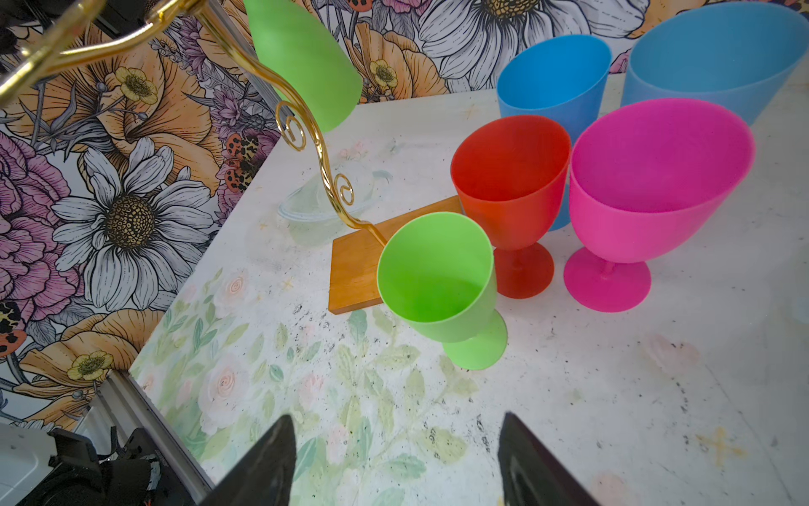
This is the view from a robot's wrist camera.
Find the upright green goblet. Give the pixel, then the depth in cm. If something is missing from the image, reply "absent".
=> 437,281, 26.6cm
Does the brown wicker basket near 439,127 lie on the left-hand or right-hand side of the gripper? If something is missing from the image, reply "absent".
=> absent
